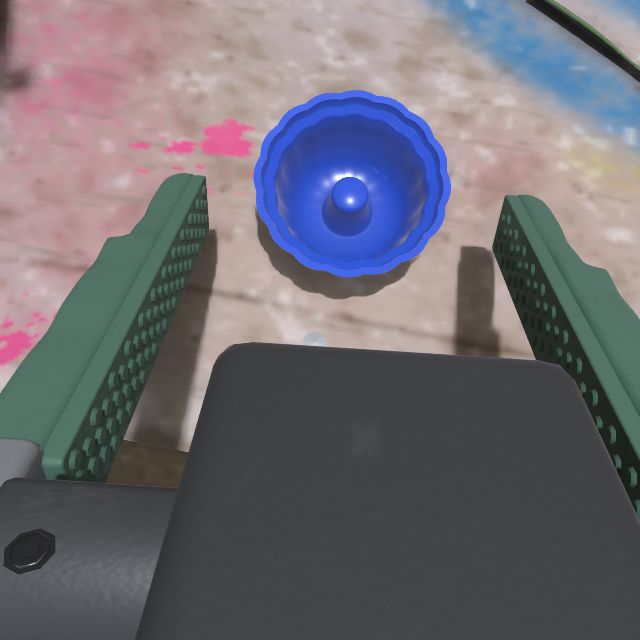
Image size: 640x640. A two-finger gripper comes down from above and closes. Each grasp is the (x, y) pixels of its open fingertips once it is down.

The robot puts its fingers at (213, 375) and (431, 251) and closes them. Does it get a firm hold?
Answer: No

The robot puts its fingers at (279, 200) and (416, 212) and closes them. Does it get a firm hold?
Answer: No

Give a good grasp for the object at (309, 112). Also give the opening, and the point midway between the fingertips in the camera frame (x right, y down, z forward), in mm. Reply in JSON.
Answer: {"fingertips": [[229, 187], [467, 225]], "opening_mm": 81, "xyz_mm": [9, -38, 199]}

